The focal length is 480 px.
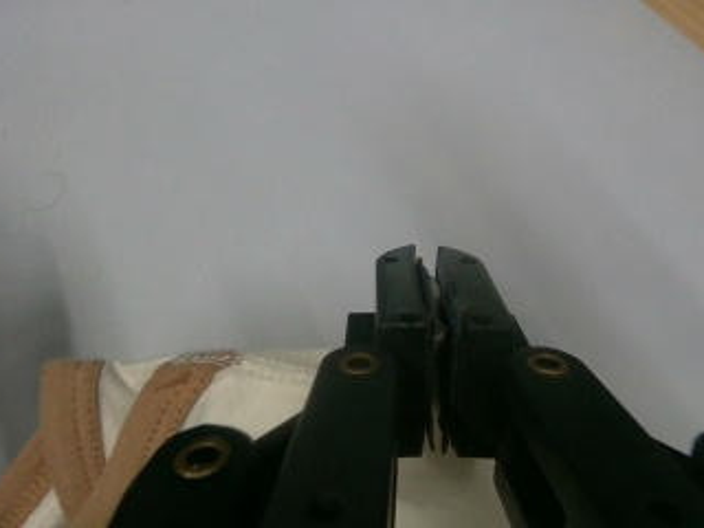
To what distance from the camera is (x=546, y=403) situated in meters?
0.06

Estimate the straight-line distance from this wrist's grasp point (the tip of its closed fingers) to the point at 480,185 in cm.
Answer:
10.7

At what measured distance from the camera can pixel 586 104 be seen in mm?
216

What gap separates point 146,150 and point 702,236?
0.801ft

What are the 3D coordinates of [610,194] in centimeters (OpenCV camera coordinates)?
(10.9, -2.9, 19.5)

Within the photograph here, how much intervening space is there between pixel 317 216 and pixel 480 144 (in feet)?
0.26

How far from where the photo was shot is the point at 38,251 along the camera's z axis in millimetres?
210

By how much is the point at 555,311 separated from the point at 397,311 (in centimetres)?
11.5

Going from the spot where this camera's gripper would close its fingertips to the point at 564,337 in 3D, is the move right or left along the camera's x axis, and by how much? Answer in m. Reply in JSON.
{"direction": "right", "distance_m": 0.063}

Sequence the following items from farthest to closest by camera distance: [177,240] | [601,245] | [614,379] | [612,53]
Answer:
[612,53] > [177,240] > [601,245] > [614,379]

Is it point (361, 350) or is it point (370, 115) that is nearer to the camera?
point (361, 350)

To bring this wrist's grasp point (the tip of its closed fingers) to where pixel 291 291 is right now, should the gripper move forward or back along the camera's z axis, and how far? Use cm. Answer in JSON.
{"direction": "forward", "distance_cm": 7.8}

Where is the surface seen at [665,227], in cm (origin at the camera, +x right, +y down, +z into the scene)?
(12.7, -1.5, 18.5)

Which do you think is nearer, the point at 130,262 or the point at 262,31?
the point at 130,262

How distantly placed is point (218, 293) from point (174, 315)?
0.061 feet

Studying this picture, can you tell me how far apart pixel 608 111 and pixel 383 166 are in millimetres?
107

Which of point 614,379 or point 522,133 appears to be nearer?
point 614,379

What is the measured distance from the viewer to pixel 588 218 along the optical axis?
191 millimetres

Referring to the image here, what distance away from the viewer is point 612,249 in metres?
0.18

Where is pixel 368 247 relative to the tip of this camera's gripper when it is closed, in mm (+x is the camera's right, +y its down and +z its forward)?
(-8, -13, 83)

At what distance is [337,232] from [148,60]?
148 millimetres

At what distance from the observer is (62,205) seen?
0.22 meters

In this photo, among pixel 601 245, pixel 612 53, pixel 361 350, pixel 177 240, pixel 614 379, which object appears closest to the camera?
pixel 361 350

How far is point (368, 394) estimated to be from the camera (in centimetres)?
6.7

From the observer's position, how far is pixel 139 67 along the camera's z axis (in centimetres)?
25.4

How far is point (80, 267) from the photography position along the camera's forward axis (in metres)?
0.20

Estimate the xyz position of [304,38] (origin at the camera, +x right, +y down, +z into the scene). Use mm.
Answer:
(-24, -118, 251)
